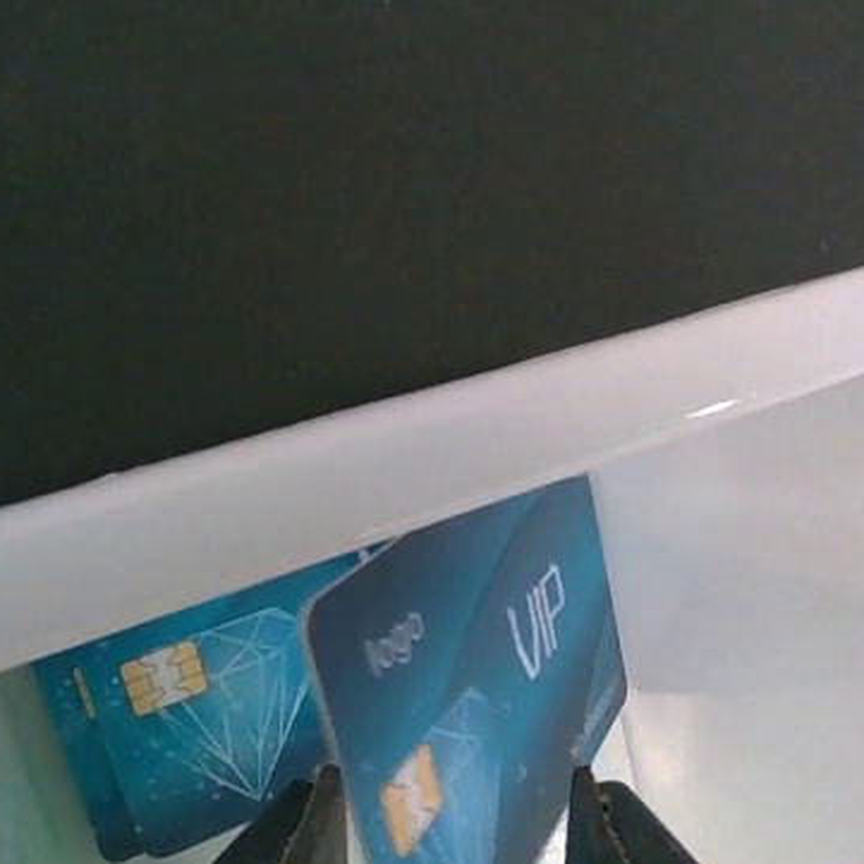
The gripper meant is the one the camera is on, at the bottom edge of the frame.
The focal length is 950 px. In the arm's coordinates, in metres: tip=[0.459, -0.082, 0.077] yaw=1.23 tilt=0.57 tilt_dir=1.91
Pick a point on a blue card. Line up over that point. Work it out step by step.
Blue card: pixel (467, 668)
Spot straight below the gripper: (401, 777)
Gap right in the image ≈ 0.014 m
Gap up in the image ≈ 0.009 m
Image right, in the arm's axes = (cos(yaw), sin(yaw)) = (cos(1.23), sin(1.23)) = (0.334, 0.942)
Image up, in the arm's axes = (-sin(yaw), cos(yaw)) = (-0.942, 0.334)
Move = gap right × image right + gap up × image up = 0.014 × (0.334, 0.942) + 0.009 × (-0.942, 0.334) = (-0.004, 0.016) m
Goal = tip + move = (0.459, -0.082) + (-0.004, 0.016) = (0.455, -0.066) m
Length of the move = √((-0.004)² + 0.016²) = 0.016 m
Lined up before the move (within 0.02 m)? 0.016 < 0.02, so yes
